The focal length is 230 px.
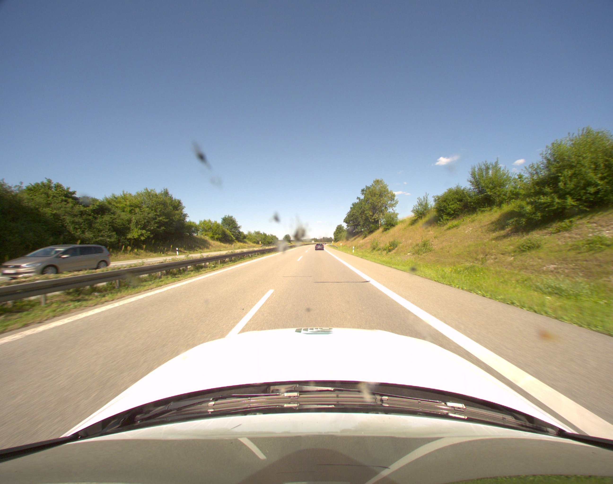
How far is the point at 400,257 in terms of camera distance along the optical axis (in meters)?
20.4

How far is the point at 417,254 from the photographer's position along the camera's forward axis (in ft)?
64.8

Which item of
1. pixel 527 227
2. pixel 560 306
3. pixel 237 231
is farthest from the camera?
pixel 237 231

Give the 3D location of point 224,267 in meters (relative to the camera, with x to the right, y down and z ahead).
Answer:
(-5.13, 1.59, 13.67)

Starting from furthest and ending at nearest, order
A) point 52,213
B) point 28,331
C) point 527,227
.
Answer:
point 52,213 > point 527,227 > point 28,331

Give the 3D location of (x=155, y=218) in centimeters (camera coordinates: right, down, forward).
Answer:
(-2338, -322, 3456)

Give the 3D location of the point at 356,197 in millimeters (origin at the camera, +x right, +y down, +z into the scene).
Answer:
(12220, -11290, 60607)

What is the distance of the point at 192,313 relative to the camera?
16.0 ft

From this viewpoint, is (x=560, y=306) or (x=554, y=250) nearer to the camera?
(x=560, y=306)

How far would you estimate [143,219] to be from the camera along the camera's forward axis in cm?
3127

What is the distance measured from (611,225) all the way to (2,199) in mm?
37308

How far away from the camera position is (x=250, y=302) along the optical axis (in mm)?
5784

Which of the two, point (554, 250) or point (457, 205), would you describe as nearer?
point (554, 250)

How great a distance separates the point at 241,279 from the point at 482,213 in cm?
2011

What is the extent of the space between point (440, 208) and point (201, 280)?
2352 cm

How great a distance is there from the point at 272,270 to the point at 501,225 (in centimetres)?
1493

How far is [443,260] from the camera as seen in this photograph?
15420mm

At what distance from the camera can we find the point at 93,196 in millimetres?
29796

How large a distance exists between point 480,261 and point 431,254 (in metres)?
5.45

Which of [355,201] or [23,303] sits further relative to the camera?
[355,201]

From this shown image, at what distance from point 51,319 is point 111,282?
3.28m

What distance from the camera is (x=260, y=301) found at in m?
6.03

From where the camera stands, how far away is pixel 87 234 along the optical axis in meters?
23.6
